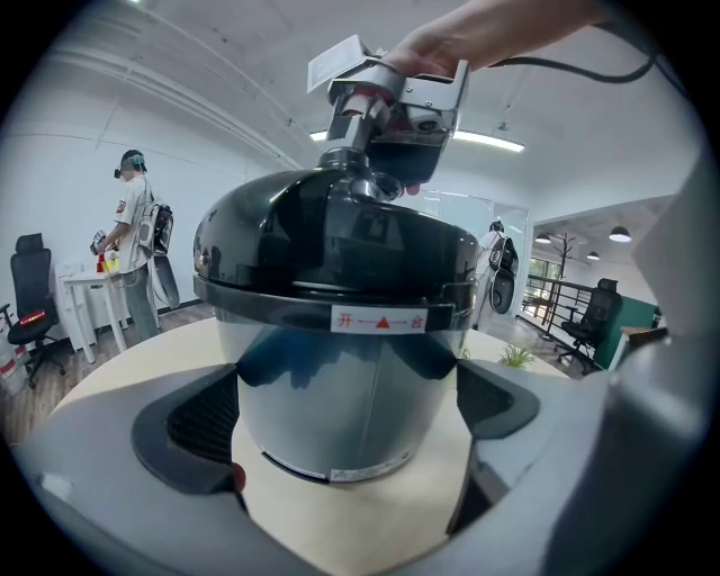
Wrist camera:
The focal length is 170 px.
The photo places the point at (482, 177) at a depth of 2.82 m.
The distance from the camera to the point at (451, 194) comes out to 3.10 m.
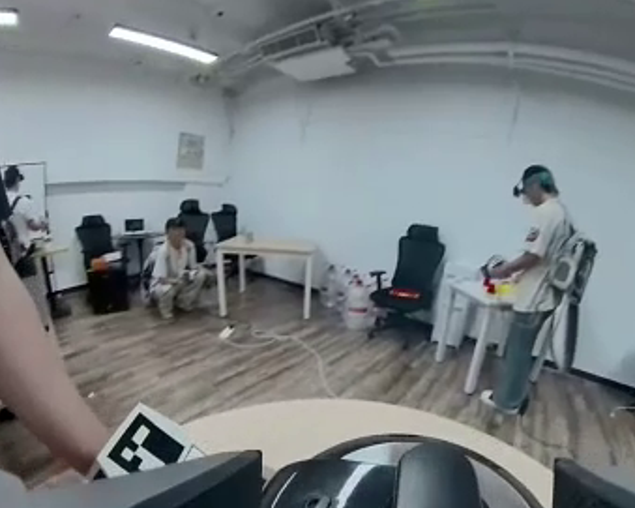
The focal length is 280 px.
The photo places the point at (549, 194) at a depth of 1.35 m.
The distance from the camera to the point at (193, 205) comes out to 4.33 m.
